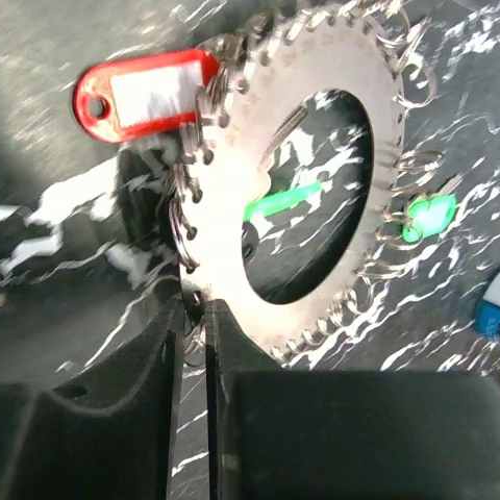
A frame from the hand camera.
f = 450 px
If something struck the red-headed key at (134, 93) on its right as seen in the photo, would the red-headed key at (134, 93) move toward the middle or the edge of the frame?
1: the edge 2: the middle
1
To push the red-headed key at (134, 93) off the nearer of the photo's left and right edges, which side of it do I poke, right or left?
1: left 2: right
2
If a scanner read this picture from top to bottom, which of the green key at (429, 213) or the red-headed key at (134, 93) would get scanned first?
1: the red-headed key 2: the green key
1
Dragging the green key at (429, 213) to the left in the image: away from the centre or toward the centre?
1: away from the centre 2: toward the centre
2
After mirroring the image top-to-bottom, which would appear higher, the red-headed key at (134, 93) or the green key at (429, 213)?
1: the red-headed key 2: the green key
2
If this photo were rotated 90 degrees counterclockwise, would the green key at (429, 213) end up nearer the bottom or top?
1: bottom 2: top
2
